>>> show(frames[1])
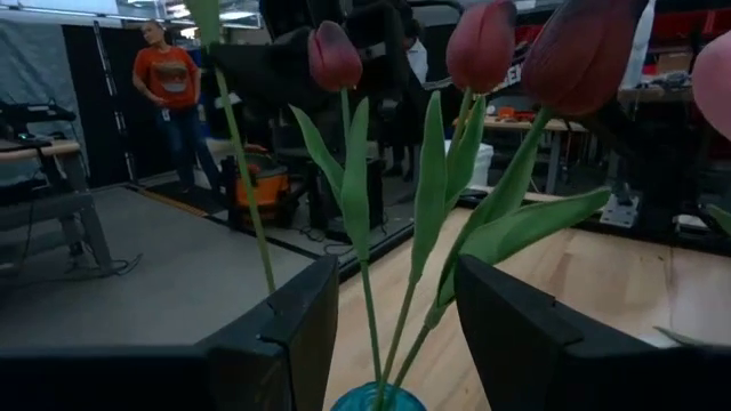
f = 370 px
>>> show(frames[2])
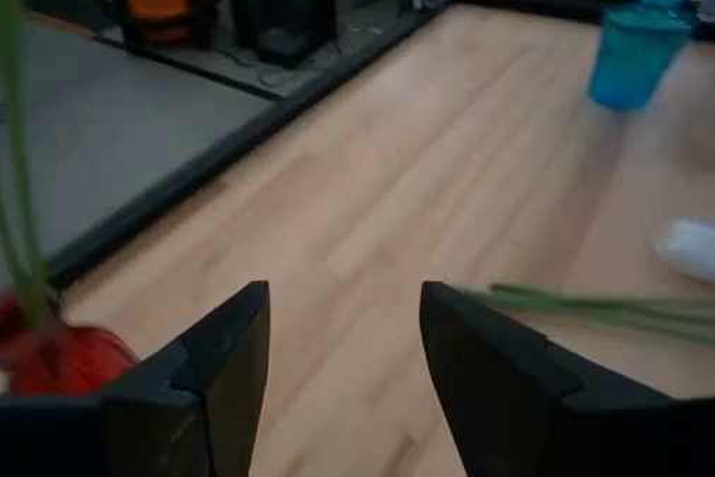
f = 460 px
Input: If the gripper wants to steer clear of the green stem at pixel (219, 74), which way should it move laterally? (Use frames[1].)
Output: Right
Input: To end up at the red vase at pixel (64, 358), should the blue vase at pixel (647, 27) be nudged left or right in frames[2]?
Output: Left
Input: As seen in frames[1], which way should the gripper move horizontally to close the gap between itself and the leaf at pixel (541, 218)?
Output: Right
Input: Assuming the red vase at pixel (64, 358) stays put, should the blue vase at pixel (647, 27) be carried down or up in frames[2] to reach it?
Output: Down
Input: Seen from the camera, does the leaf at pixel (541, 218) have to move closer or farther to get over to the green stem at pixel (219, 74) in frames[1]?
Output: Farther
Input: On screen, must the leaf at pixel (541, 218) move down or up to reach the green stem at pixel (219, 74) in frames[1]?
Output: Up
